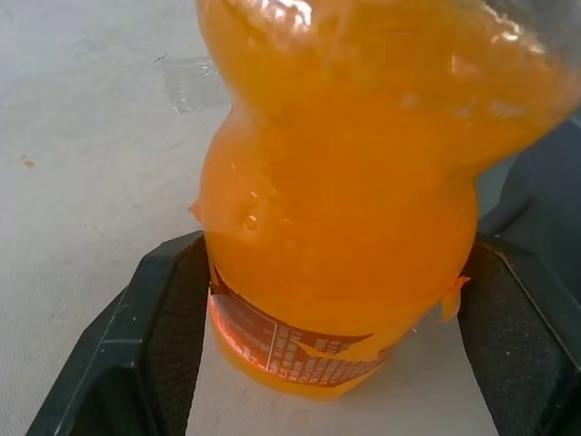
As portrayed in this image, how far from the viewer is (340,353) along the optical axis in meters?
0.083

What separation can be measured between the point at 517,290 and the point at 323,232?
3.5 centimetres

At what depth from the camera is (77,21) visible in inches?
8.64

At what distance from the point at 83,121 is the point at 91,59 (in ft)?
0.155

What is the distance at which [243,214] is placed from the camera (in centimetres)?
7.2

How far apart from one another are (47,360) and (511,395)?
0.115 metres

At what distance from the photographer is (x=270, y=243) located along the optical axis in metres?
0.070

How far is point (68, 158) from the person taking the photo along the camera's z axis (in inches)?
6.32

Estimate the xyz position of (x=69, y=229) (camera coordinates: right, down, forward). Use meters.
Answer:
(-0.077, 0.004, 0.141)

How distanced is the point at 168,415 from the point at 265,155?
45mm

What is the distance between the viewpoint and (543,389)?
0.063 metres

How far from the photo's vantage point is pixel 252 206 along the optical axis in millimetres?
70

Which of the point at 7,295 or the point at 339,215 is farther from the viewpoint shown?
the point at 7,295

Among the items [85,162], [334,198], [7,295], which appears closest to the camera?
[334,198]

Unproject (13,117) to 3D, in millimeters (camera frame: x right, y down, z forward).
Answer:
(-116, -42, 169)

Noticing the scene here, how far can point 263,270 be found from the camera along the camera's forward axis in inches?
2.89

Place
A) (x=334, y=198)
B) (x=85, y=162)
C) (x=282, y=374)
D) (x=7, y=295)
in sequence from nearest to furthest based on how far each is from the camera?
(x=334, y=198) → (x=282, y=374) → (x=7, y=295) → (x=85, y=162)

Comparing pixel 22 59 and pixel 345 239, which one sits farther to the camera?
pixel 22 59

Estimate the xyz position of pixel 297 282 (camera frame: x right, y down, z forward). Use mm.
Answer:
(1, 11, 72)

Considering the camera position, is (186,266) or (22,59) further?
(22,59)

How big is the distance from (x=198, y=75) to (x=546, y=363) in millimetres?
193

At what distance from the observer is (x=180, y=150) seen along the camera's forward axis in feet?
0.569
